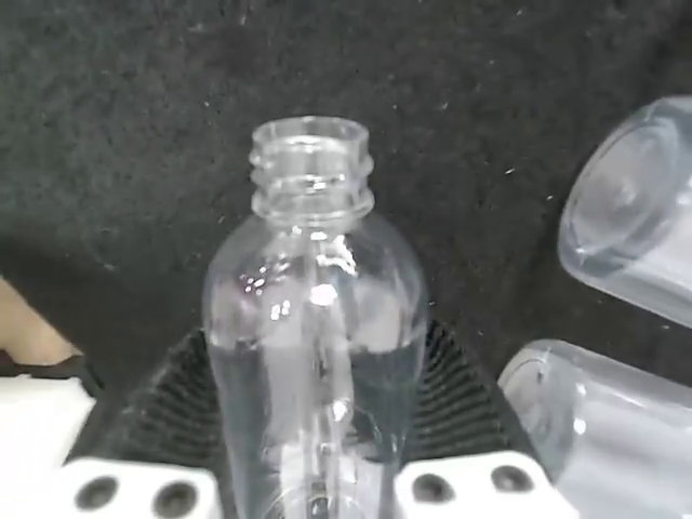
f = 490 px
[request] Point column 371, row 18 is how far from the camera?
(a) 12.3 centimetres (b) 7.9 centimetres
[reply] a
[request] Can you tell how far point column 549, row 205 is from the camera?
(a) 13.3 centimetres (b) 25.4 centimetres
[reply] a
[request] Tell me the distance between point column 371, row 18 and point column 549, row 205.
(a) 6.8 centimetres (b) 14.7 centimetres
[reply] a
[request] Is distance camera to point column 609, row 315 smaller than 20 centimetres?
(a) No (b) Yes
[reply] b
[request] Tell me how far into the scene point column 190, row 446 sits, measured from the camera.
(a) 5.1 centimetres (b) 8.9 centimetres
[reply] b
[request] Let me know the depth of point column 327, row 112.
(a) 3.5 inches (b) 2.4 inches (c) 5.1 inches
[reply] c
